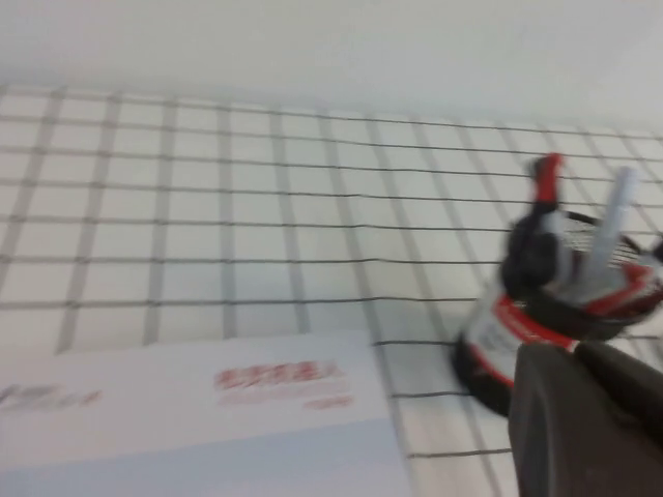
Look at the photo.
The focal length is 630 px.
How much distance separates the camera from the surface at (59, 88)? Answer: 23.1 in
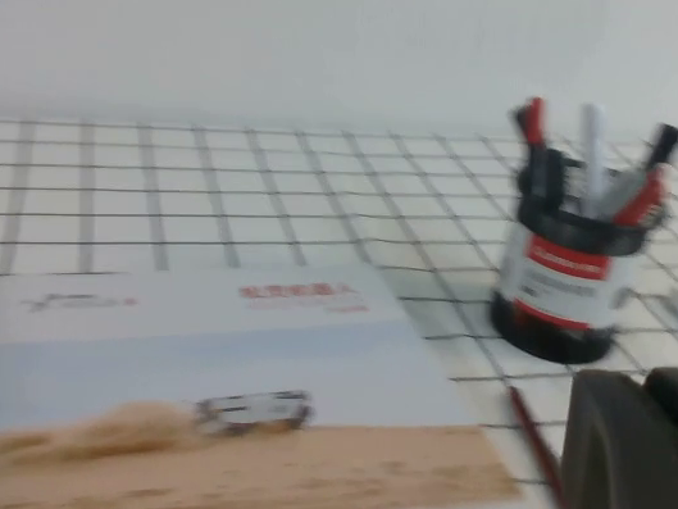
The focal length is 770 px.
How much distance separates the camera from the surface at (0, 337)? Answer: 14.4 in
